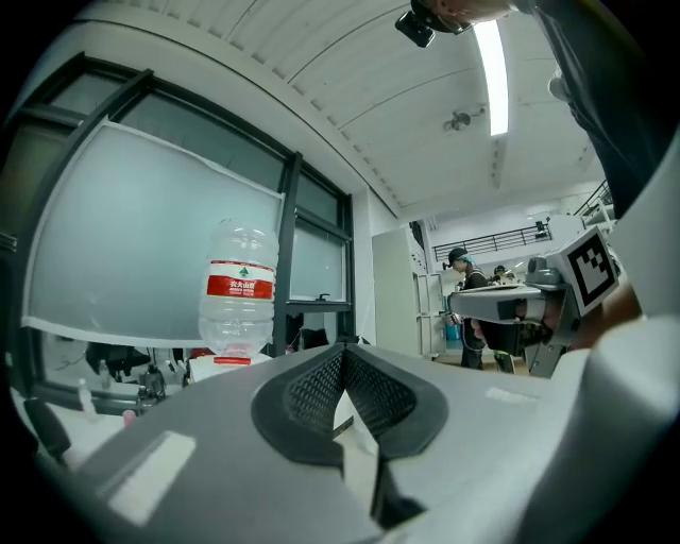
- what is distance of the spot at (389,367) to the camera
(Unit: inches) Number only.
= 2.8
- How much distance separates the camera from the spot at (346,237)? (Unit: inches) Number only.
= 72.0
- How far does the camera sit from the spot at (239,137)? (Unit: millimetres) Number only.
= 1049
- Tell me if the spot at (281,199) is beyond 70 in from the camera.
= No.
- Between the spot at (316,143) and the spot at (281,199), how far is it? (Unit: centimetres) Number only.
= 68.4
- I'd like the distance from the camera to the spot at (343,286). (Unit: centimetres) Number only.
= 177.7
